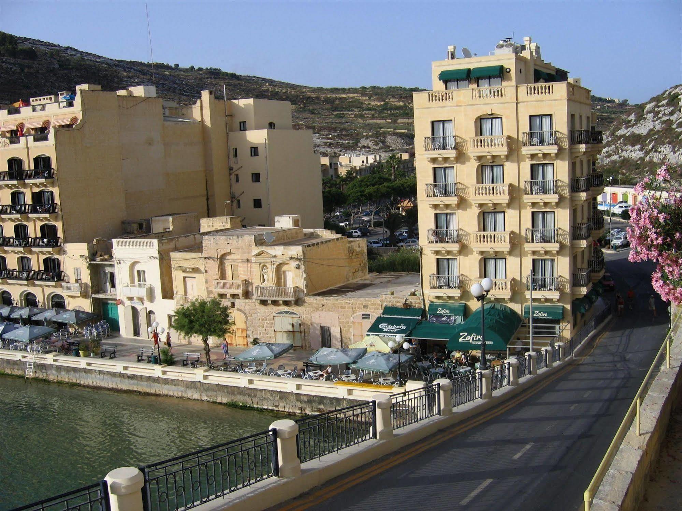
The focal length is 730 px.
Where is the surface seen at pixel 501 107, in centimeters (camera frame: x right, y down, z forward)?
(717, -663, 3259)

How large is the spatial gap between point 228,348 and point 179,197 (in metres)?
20.4

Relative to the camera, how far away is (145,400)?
34.9 m

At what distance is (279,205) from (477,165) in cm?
2664

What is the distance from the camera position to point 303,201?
5938cm

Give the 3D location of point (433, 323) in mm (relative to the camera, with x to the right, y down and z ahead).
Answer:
(4229, 3117, 33406)

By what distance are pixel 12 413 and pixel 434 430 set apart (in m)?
25.0

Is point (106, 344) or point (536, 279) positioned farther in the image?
point (106, 344)

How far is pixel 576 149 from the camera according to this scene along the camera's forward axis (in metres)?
32.1

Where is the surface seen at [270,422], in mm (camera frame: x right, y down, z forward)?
(-3068, 7278, 31609)

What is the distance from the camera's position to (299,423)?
13.6 m

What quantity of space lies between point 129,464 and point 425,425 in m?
14.8

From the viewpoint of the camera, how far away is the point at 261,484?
12367 millimetres

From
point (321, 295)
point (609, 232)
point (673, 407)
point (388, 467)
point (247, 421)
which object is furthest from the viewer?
point (609, 232)

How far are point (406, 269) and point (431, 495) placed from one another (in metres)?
35.6

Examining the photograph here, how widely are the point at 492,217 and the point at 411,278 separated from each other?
969 centimetres

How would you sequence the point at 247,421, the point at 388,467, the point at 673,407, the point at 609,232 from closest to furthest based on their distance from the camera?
1. the point at 388,467
2. the point at 673,407
3. the point at 247,421
4. the point at 609,232

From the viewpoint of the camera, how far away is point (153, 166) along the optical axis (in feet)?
174

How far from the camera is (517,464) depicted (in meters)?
15.0

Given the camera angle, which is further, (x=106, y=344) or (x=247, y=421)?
(x=106, y=344)

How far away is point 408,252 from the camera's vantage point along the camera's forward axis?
5216 cm

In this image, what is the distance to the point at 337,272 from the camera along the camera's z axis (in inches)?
1577

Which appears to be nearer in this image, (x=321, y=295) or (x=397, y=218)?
(x=321, y=295)
